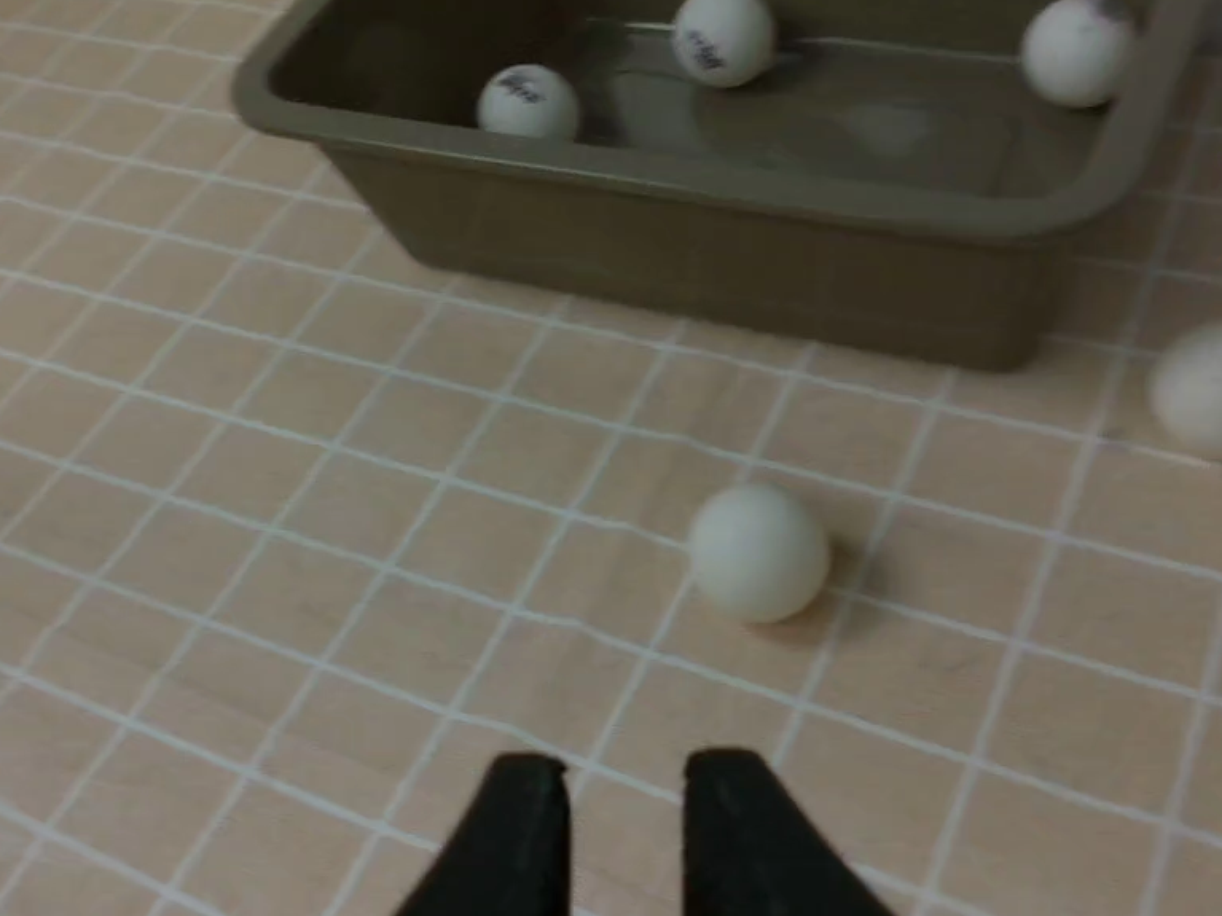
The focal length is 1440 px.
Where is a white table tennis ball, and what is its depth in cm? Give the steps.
Position in the image: (720, 37)
Endpoints: (673, 35), (775, 35)
Size in pixels = 775 − 673 = 102 px
Physical size ≈ 4.1 cm
Depth = focal length × physical size / size in pixels = 1440 × 4.1 / 102 = 57.9 cm
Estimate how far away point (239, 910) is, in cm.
43.0
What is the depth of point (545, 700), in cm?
44.3
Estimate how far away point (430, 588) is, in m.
0.487
